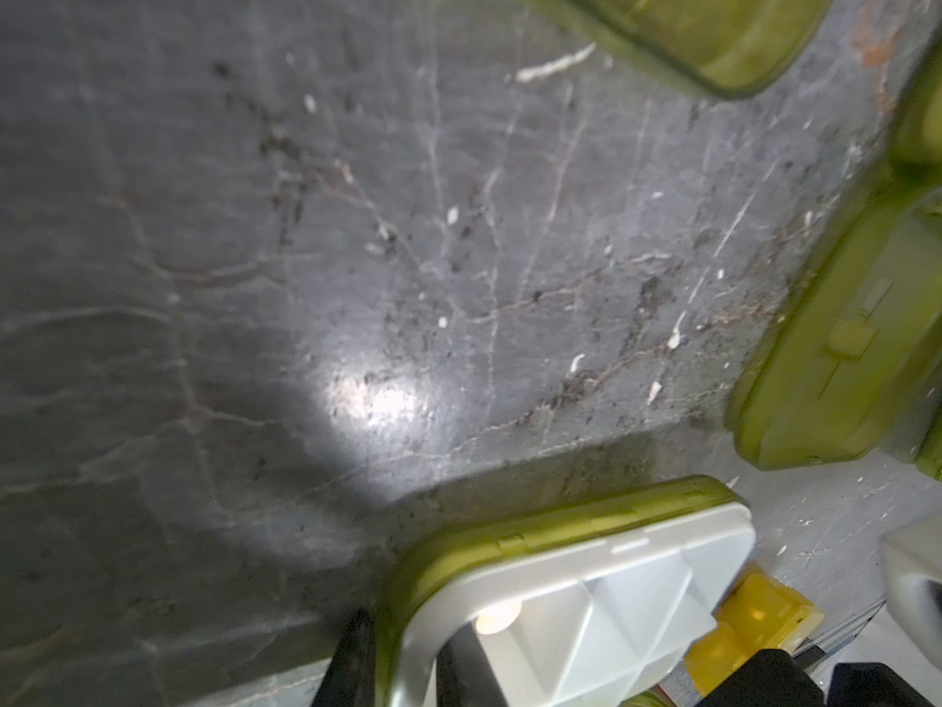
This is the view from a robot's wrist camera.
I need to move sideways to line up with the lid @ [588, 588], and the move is 37 mm to the right.
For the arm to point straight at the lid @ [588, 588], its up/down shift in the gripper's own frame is 10 mm up.
